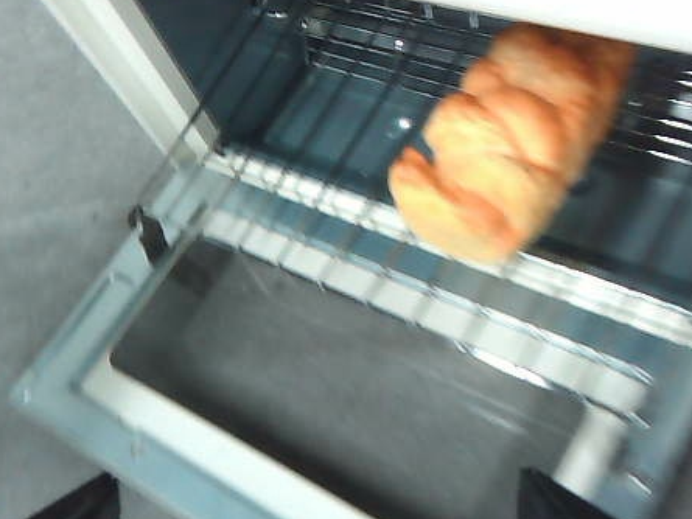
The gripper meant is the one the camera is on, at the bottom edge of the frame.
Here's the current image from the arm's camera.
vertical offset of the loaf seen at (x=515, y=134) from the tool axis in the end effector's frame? up: 46 millimetres
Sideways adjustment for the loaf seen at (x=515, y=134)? right: 68 millimetres
